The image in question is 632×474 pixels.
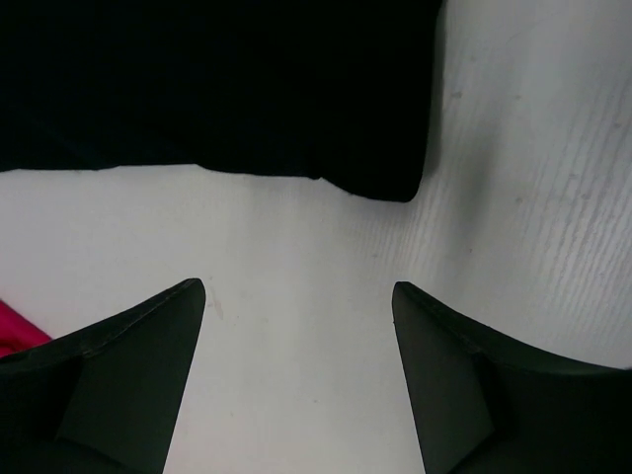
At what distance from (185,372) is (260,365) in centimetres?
18.0

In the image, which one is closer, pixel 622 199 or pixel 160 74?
pixel 622 199

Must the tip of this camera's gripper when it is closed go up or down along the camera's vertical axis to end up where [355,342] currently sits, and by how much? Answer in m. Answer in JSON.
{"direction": "down", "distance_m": 0.049}

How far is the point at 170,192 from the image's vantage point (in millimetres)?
286

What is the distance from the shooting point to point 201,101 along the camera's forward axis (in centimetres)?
24.4

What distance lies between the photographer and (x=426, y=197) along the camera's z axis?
20.9 centimetres

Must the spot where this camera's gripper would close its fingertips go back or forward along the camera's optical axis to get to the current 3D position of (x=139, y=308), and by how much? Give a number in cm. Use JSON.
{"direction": "back", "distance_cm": 3.9}

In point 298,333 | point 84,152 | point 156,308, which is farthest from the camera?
point 84,152

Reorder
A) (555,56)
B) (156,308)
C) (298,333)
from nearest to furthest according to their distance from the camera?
1. (156,308)
2. (555,56)
3. (298,333)

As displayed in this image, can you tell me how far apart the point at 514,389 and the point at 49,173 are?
1.293 ft

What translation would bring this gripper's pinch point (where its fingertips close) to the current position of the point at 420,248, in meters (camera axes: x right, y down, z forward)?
(0.067, -0.014, 0.070)

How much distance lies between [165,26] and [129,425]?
0.771 feet

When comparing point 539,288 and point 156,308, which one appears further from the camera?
point 539,288

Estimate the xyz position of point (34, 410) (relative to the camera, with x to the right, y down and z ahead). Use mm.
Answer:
(-44, 26, 60)

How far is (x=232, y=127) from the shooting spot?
0.240 metres

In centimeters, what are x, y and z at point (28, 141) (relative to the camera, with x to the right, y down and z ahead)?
(-24.2, -8.7, 32.6)

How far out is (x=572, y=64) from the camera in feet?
0.543

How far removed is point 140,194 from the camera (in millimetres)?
300

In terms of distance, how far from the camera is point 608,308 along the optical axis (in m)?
0.189

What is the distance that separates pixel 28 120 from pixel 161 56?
0.513 ft

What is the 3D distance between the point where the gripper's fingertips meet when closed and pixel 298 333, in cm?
13.6

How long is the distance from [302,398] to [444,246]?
0.164m

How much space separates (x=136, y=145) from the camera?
277mm

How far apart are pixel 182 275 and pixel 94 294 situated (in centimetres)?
12.3

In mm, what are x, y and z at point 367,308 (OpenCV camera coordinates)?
(36, 42, 246)

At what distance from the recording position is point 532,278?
0.200m

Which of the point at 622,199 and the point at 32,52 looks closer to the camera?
the point at 622,199
